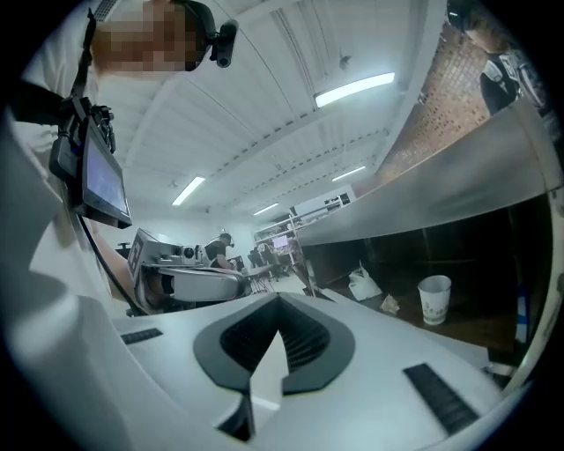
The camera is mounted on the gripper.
**Question:** please estimate depth for point (175,202)
In m, please.
**Answer:** 2.18 metres

**Question:** Is the crumpled scrap at (388,303) nearer to the point the photo was taken from than the white bag at (361,284)? Answer yes or no.
**Answer:** Yes

**Question:** Estimate the real-world distance between point (160,207) and the crumpled scrap at (388,303). In m, please.
**Answer:** 3.92 metres

**Question:** Taking depth into account, what's the distance between point (374,221) and the white bag at (361,284), in m?
**Answer:** 0.31 metres

**Question:** From the camera's viewpoint, is point (374,221) closer in than point (383,169)? Answer yes or no.
**Answer:** Yes

